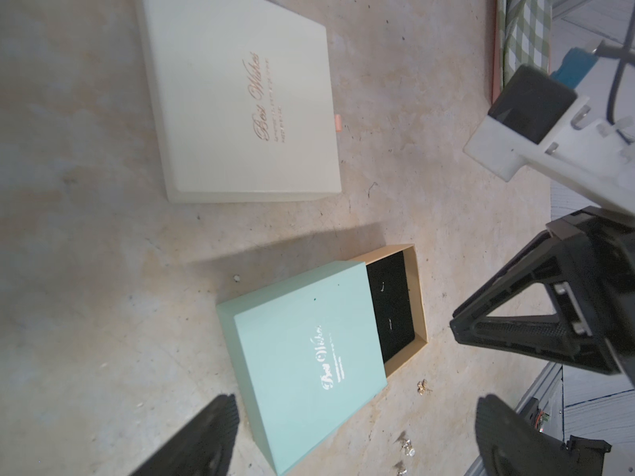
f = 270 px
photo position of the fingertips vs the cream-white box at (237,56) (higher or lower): Lower
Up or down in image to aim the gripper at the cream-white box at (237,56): Up
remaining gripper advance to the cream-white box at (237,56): 9.6 centimeters
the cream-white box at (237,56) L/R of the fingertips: Left
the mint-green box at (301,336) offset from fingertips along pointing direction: 5.4 centimeters
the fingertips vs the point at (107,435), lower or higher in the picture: Higher
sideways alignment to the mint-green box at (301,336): Left by 2.7 centimeters
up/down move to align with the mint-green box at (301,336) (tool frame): Down by 2.2 centimeters
